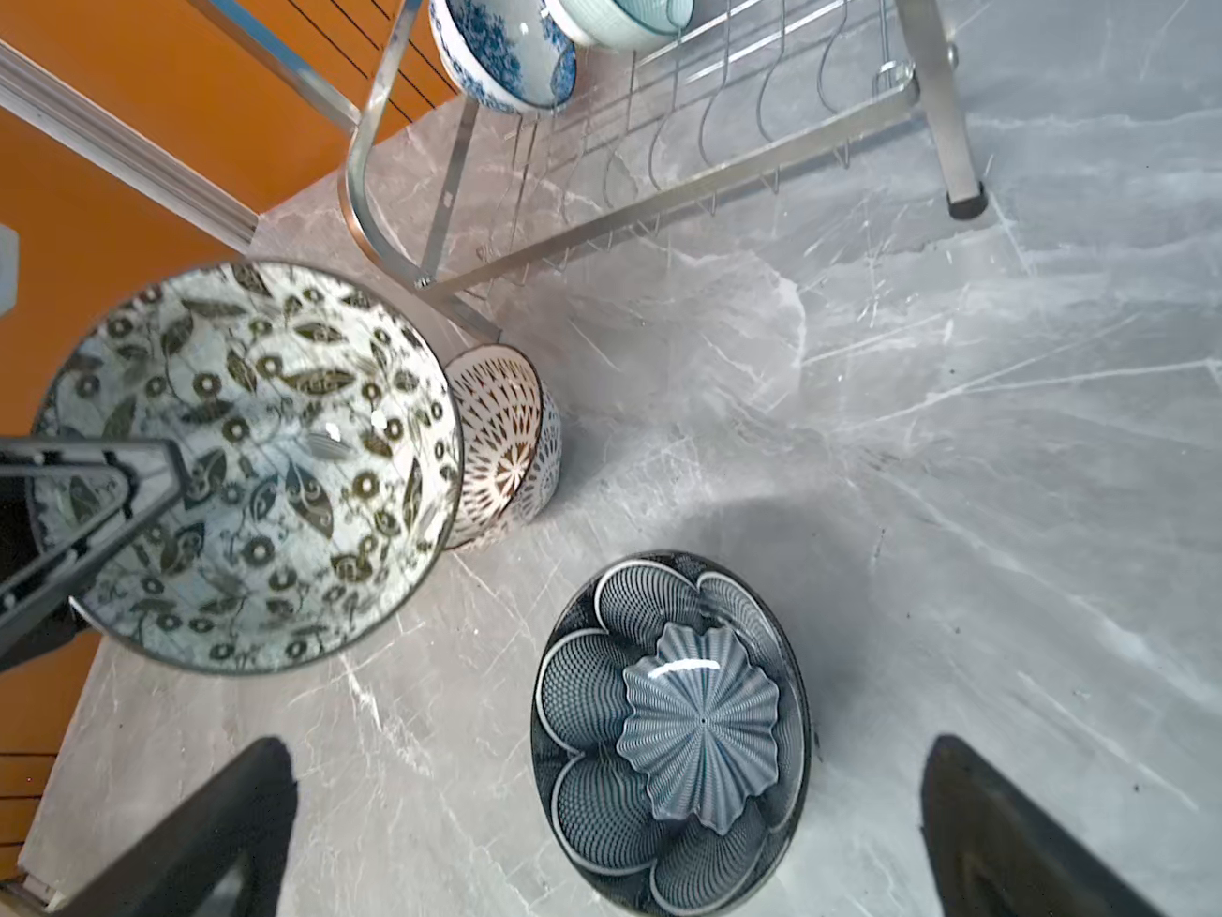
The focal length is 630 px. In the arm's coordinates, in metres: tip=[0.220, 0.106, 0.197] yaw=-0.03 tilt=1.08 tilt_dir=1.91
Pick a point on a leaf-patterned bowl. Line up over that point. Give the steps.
Leaf-patterned bowl: at (254, 361)
Spot straight below the gripper: (891, 781)
Error right in the image: about -0.144 m
Error up in the image: about 0.117 m
Image right, in the arm's axes = (cos(yaw), sin(yaw)) = (cos(-0.03), sin(-0.03)) = (1.000, -0.030)
Image up, in the arm's axes = (-sin(yaw), cos(yaw)) = (0.030, 1.000)
Move = error right * image right + error up * image up = -0.144 * (1.000, -0.030) + 0.117 * (0.030, 1.000) = (-0.140, 0.121) m
Goal = tip + move = (0.220, 0.106) + (-0.140, 0.121) = (0.080, 0.227) m
Length of the move = sqrt((-0.140)^2 + 0.121^2) = 0.185 m
Lined up to begin with (within 0.02 m)? 0.185 >= 0.02, so no
